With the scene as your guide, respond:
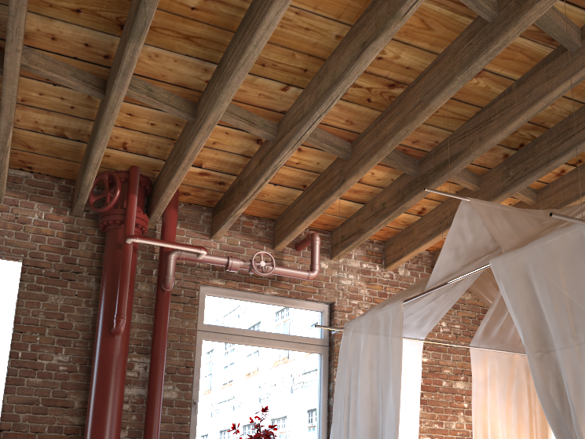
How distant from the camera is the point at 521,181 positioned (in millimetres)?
5149

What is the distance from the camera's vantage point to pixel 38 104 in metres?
4.78

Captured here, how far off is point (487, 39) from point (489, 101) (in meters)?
0.90

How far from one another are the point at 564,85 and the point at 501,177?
1.35 meters

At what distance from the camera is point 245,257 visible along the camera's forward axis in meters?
6.16

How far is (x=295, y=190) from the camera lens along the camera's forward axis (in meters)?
5.86

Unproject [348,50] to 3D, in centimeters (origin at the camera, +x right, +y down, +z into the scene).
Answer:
(31, -94, 406)

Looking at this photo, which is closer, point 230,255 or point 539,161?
point 539,161

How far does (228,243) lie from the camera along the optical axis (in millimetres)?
6134

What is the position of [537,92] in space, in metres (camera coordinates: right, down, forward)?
(1.47, -0.76, 4.29)

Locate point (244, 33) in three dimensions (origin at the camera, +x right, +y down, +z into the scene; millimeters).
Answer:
(-265, -1001, 3936)

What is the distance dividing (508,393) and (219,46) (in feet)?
10.9

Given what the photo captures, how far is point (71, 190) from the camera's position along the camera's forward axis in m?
5.73

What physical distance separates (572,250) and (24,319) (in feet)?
13.0

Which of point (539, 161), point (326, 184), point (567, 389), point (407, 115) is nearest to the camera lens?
point (567, 389)

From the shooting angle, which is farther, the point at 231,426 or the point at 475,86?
the point at 231,426

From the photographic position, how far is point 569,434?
2900mm

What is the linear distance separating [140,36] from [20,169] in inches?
92.0

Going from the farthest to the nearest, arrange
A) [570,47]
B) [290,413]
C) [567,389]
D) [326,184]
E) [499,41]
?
[290,413]
[326,184]
[570,47]
[499,41]
[567,389]

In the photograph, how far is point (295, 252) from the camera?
6384 millimetres

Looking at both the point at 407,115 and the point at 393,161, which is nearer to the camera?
the point at 407,115

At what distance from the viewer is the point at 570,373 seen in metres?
2.88

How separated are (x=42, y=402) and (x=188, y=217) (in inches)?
76.8
